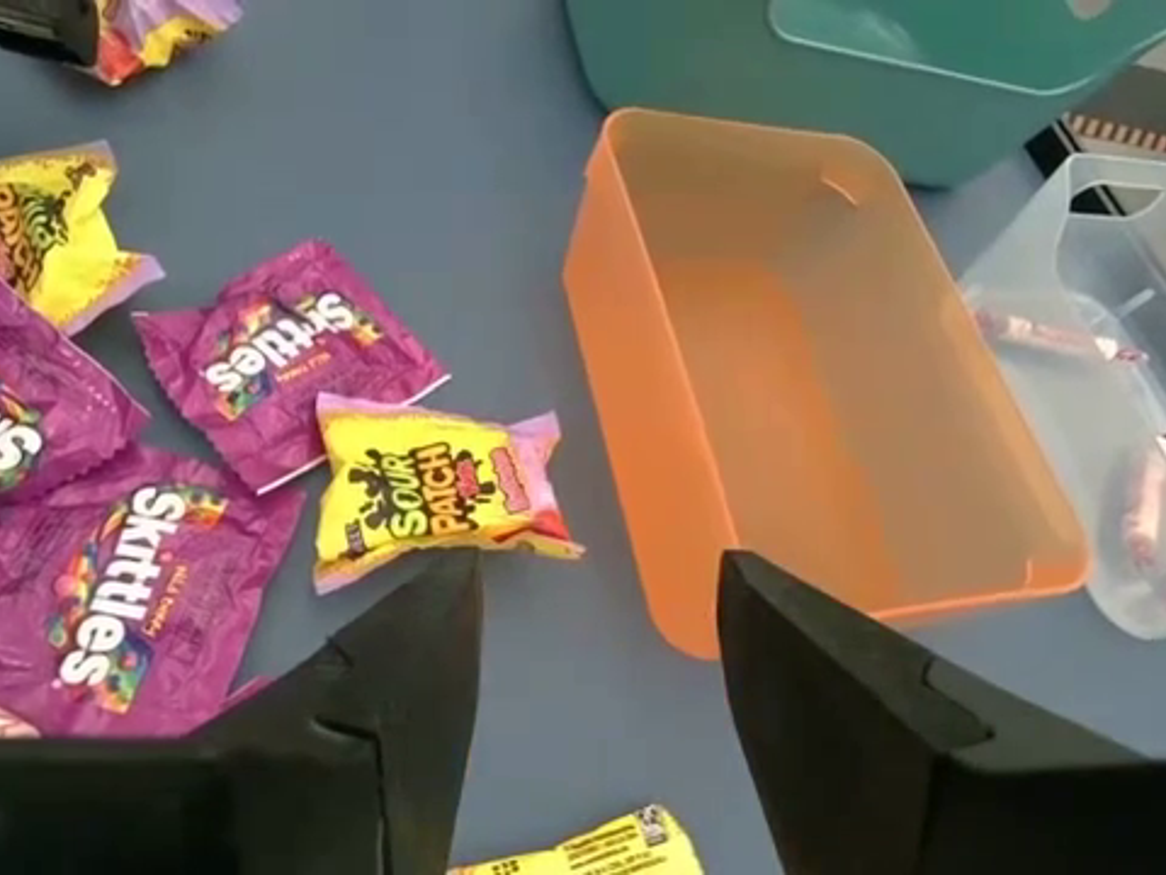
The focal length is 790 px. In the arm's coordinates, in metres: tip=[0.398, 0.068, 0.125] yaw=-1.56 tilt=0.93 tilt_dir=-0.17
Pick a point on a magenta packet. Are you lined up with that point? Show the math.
Magenta packet: pixel (300, 336)
Spot straight below the gripper: (464, 748)
Gap right in the picture: about -0.063 m
Gap up in the picture: about 0.123 m
Picture right, in the arm's axes = (cos(yaw), sin(yaw)) = (cos(-1.56), sin(-1.56)) = (0.011, -1.000)
Picture up, in the arm's axes = (-sin(yaw), cos(yaw)) = (1.000, 0.011)
Move = gap right * picture right + gap up * picture up = -0.063 * (0.011, -1.000) + 0.123 * (1.000, 0.011) = (0.122, 0.064) m
New position = tip + move = (0.398, 0.068) + (0.122, 0.064) = (0.520, 0.132) m
Distance to move = sqrt(0.122^2 + 0.064^2) = 0.138 m
Lined up (within 0.02 m)? 0.138 >= 0.02, so no
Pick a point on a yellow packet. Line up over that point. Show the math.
Yellow packet: pixel (20, 207)
Spot straight below the gripper: (464, 748)
Gap right in the picture: about -0.147 m
Gap up in the picture: about 0.142 m
Picture right, in the arm's axes = (cos(yaw), sin(yaw)) = (cos(-1.56), sin(-1.56)) = (0.011, -1.000)
Picture up, in the arm's axes = (-sin(yaw), cos(yaw)) = (1.000, 0.011)
Move = gap right * picture right + gap up * picture up = -0.147 * (0.011, -1.000) + 0.142 * (1.000, 0.011) = (0.140, 0.149) m
New position = tip + move = (0.398, 0.068) + (0.140, 0.149) = (0.538, 0.217) m
Distance to move = sqrt(0.140^2 + 0.149^2) = 0.204 m
Already lined up (within 0.02 m)? 0.204 >= 0.02, so no
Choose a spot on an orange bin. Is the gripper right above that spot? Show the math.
Orange bin: pixel (824, 446)
Spot straight below the gripper: (464, 748)
Gap right in the picture: about 0.141 m
Gap up in the picture: about 0.122 m
Picture right, in the arm's axes = (cos(yaw), sin(yaw)) = (cos(-1.56), sin(-1.56)) = (0.011, -1.000)
Picture up, in the arm's axes = (-sin(yaw), cos(yaw)) = (1.000, 0.011)
Move = gap right * picture right + gap up * picture up = 0.141 * (0.011, -1.000) + 0.122 * (1.000, 0.011) = (0.124, -0.140) m
New position = tip + move = (0.398, 0.068) + (0.124, -0.140) = (0.522, -0.072) m
Distance to move = sqrt(0.124^2 + (-0.140)^2) = 0.187 m
Lined up (within 0.02 m)? 0.187 >= 0.02, so no
